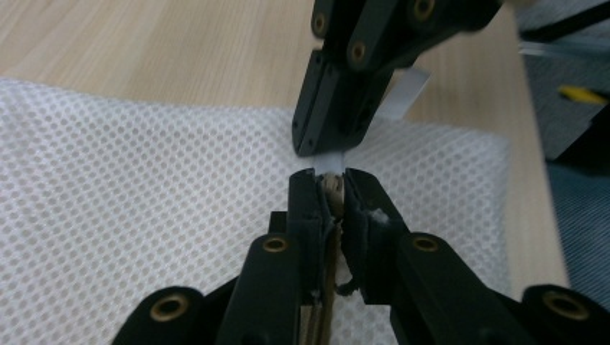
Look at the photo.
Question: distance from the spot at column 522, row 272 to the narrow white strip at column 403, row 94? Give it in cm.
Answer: about 8.4 centimetres

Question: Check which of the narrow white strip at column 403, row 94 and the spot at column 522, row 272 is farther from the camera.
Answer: the narrow white strip at column 403, row 94

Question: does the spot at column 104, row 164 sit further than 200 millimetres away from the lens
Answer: no

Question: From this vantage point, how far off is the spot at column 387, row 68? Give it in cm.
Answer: about 9.1 centimetres

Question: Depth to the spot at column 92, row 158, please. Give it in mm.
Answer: about 127 millimetres

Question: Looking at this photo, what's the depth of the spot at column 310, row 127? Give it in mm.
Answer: about 113 millimetres

